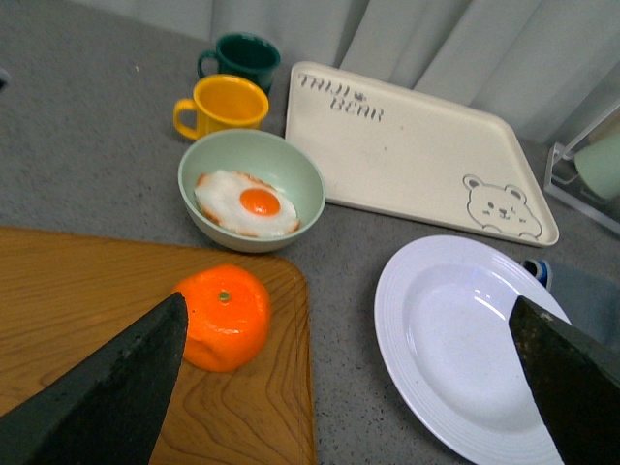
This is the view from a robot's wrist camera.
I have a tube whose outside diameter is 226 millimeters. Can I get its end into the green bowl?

nope

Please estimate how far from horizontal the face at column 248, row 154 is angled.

about 62°

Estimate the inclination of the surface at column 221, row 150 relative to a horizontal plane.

about 64°

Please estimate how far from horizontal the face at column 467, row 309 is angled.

about 4°

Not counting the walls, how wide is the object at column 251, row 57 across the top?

about 70 millimeters

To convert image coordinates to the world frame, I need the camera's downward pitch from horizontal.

about 49°

